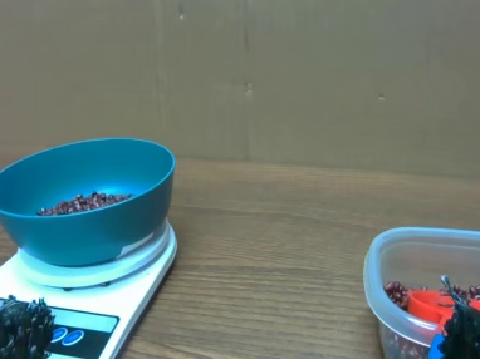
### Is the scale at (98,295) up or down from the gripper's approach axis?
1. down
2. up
1. down

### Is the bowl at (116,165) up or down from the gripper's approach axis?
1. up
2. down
2. down

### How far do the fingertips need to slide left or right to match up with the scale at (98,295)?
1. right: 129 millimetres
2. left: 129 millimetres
2. left: 129 millimetres

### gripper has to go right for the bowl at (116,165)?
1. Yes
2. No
2. No

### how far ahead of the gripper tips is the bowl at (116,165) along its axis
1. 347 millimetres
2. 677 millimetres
1. 347 millimetres

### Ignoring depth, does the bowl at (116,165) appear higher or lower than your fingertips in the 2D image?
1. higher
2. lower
1. higher

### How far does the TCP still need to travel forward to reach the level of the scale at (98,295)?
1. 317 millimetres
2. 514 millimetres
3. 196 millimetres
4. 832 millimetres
3. 196 millimetres

